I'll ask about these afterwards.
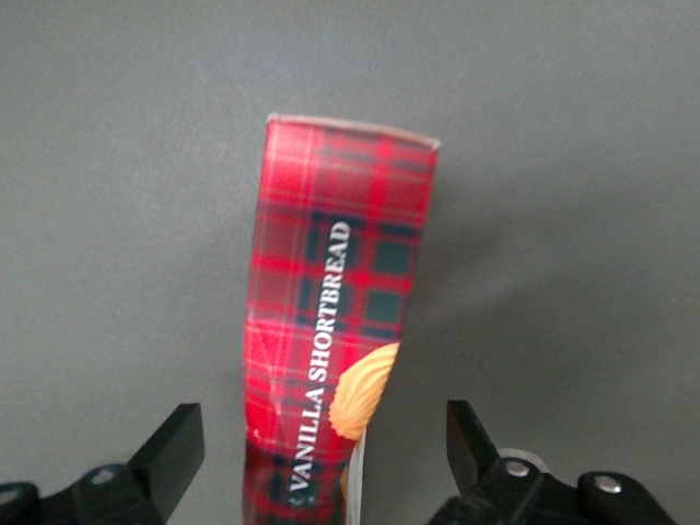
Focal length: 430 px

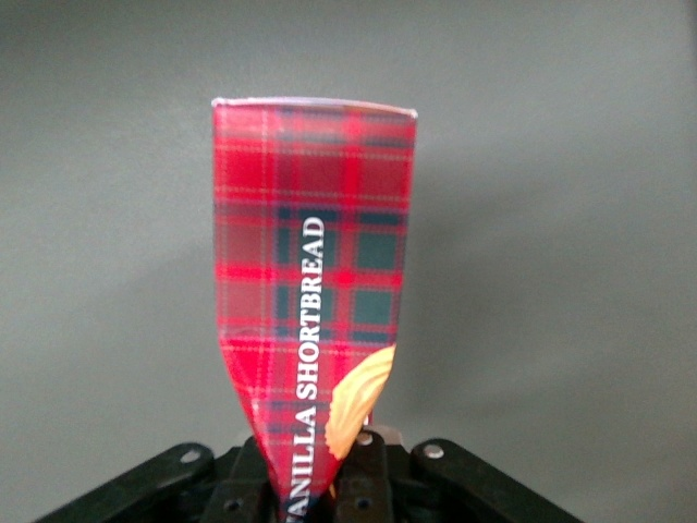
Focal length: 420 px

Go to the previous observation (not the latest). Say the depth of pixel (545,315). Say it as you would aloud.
twenty-one centimetres
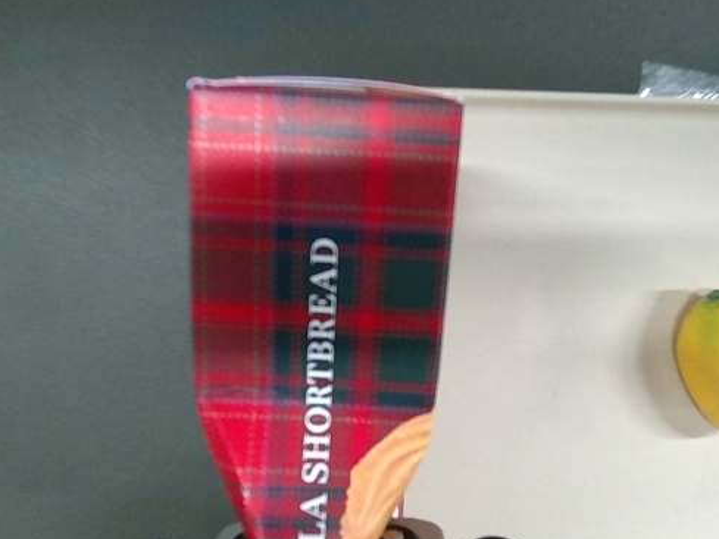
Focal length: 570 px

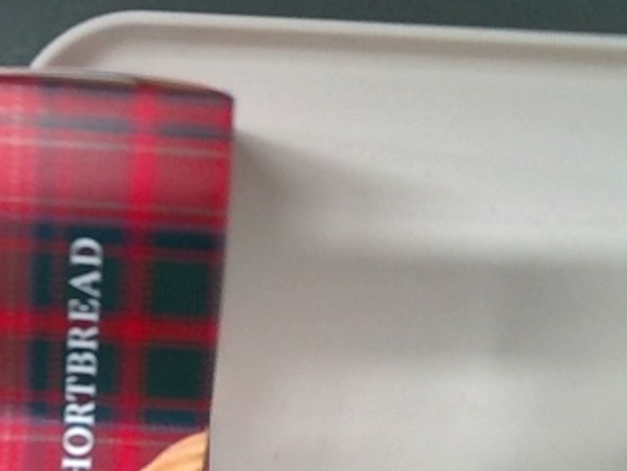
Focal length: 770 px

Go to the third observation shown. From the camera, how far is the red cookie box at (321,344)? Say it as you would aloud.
eight centimetres
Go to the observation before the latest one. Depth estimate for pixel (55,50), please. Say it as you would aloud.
twenty-five centimetres
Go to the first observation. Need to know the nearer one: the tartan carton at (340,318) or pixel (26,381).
the tartan carton at (340,318)
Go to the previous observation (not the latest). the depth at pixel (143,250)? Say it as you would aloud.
twenty-six centimetres
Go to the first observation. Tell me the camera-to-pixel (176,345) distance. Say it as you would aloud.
twenty-one centimetres
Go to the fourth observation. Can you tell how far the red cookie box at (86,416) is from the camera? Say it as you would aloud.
ten centimetres
